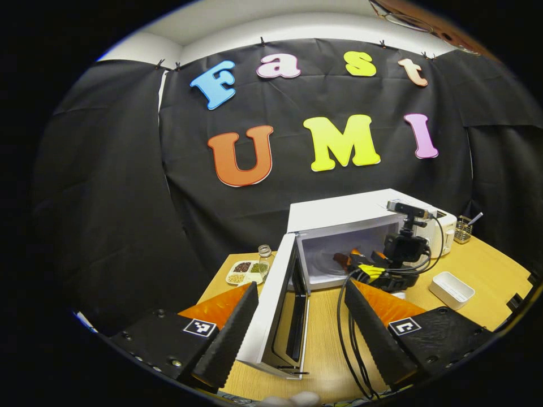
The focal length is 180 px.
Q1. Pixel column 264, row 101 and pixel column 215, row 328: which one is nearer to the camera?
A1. pixel column 215, row 328

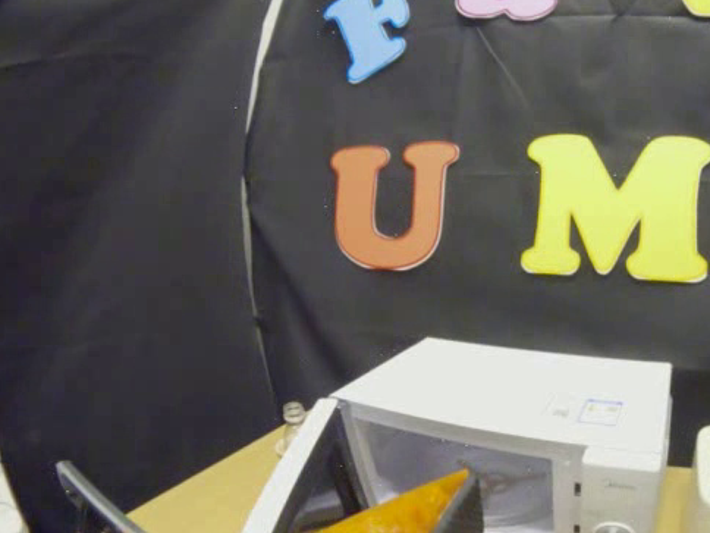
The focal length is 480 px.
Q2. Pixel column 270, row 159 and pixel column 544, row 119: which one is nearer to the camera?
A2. pixel column 544, row 119

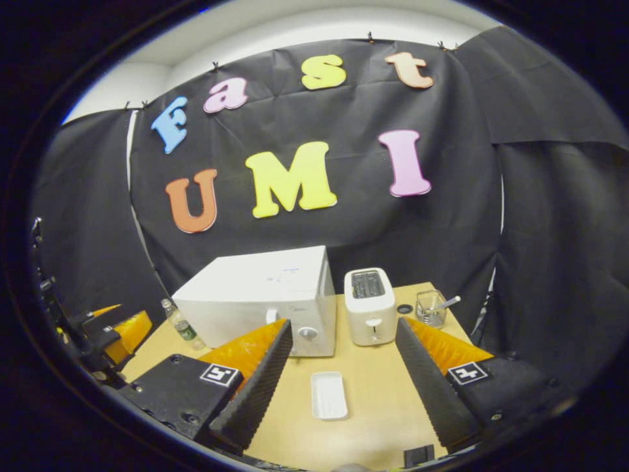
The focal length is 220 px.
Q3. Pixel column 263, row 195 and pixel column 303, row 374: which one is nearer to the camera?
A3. pixel column 303, row 374

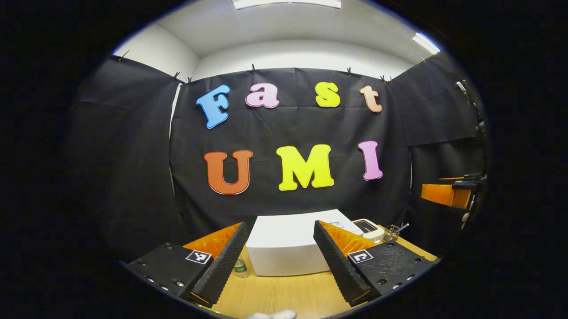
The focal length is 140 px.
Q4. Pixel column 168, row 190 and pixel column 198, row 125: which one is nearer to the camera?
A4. pixel column 168, row 190

